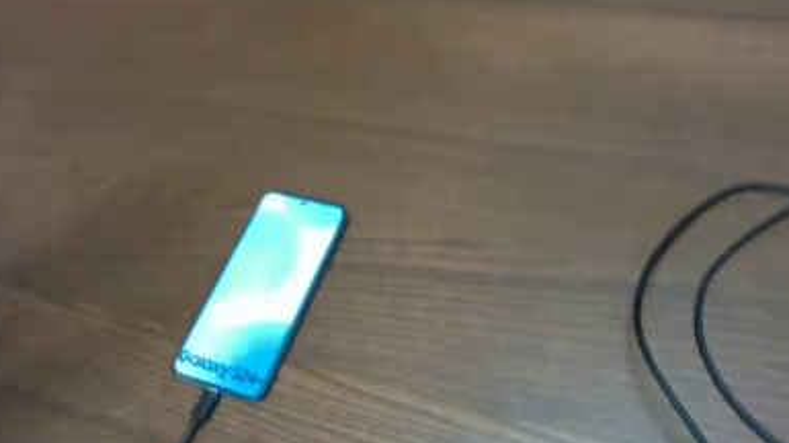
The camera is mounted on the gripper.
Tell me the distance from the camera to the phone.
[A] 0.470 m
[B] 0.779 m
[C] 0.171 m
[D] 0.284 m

[A] 0.470 m

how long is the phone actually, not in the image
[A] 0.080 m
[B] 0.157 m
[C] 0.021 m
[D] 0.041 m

[B] 0.157 m

